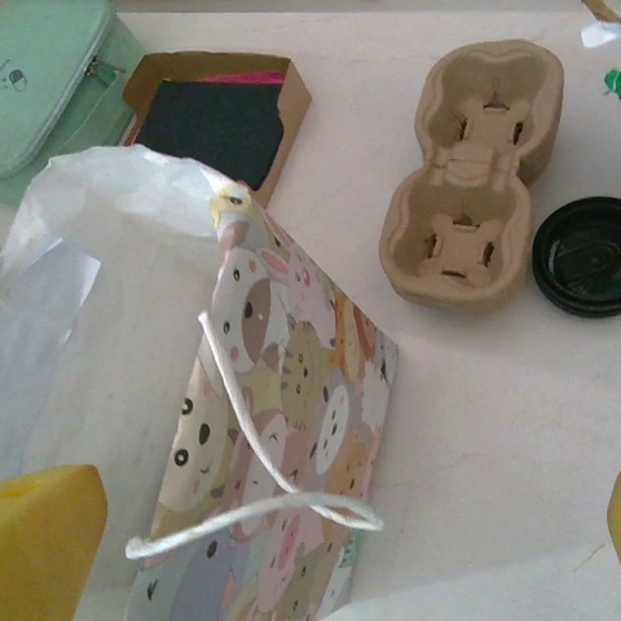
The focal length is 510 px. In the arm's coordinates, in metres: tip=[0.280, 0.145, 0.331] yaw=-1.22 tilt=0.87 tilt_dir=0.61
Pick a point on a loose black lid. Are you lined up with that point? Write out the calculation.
Loose black lid: pixel (600, 255)
Spot straight below the gripper: (478, 502)
Offset right in the picture ≈ 0.107 m
Offset up in the picture ≈ 0.176 m
Picture right, in the arm's axes = (cos(yaw), sin(yaw)) = (cos(-1.22), sin(-1.22)) = (0.344, -0.939)
Picture up, in the arm's axes = (-sin(yaw), cos(yaw)) = (0.939, 0.344)
Move = offset right × picture right + offset up × picture up = 0.107 × (0.344, -0.939) + 0.176 × (0.939, 0.344) = (0.202, -0.040) m
Goal = tip + move = (0.280, 0.145) + (0.202, -0.040) = (0.482, 0.105) m
Distance to move = √(0.202² + (-0.040)²) = 0.206 m
Lined up (within 0.02 m)? 0.206 ≥ 0.02, so no
